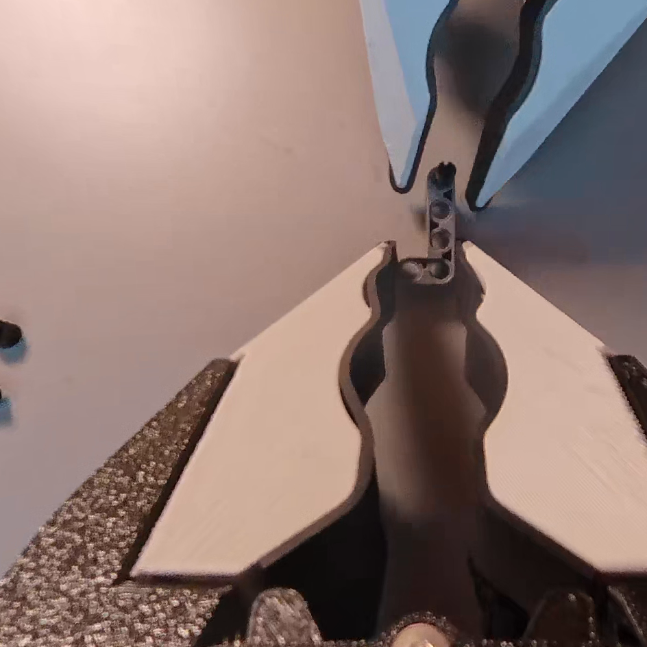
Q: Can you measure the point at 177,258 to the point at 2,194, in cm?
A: 5.2 centimeters.
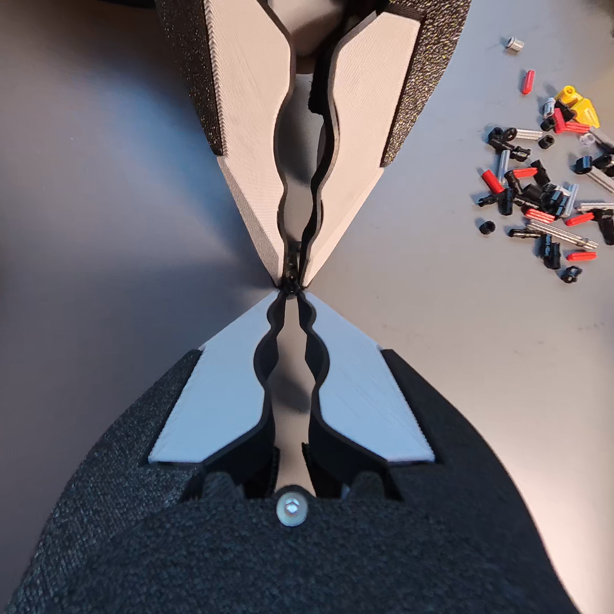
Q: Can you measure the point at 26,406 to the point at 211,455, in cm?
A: 14.0 centimeters.
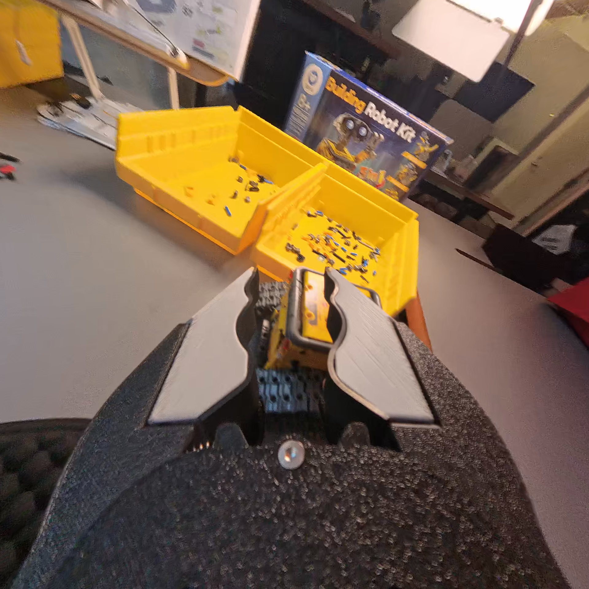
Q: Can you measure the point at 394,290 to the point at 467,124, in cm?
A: 175.4 centimeters.
